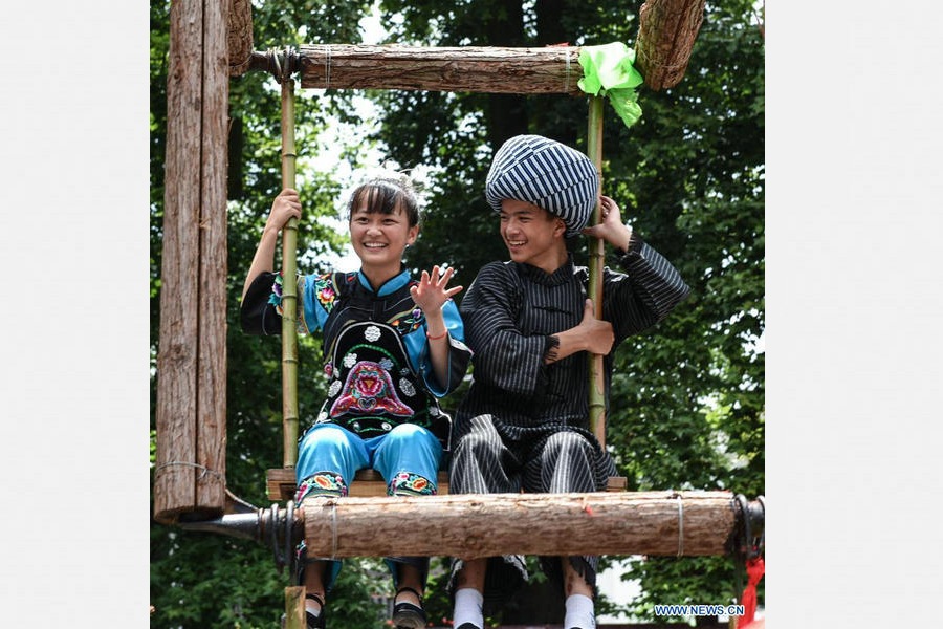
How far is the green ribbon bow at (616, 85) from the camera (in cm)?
564.1
